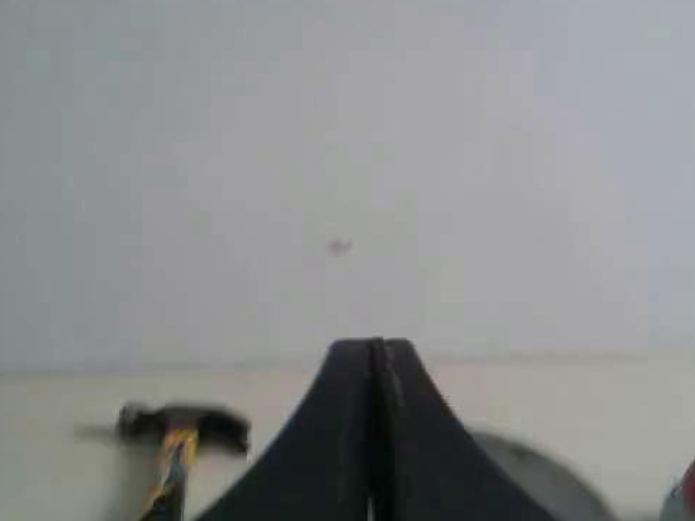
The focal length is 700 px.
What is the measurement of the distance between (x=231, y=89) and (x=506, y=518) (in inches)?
24.56

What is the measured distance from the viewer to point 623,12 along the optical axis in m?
0.69

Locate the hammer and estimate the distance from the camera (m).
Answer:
(175, 452), 0.525 m

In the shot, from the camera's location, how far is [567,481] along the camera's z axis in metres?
0.54

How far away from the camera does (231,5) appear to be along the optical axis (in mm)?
629

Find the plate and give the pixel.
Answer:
(559, 491)

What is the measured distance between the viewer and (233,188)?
0.68 m

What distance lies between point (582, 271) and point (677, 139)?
0.569 ft

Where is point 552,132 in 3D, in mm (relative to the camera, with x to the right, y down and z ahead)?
(212, -132, 719)

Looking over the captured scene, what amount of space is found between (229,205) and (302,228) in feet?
0.25

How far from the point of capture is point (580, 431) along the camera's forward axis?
64.0 cm

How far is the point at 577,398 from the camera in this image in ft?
2.30

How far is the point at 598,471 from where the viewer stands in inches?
22.91

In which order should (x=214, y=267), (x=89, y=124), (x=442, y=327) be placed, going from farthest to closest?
(x=442, y=327) → (x=214, y=267) → (x=89, y=124)

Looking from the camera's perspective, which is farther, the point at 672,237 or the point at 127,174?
the point at 672,237

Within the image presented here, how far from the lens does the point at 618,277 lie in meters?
0.79

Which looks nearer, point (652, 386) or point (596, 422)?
point (596, 422)

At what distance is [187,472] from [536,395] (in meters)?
0.35

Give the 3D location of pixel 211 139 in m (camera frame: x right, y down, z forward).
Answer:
(-0.128, -0.114, 0.665)
